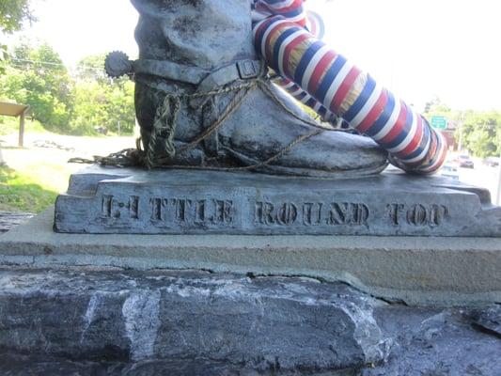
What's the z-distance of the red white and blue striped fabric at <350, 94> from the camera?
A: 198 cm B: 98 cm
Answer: B
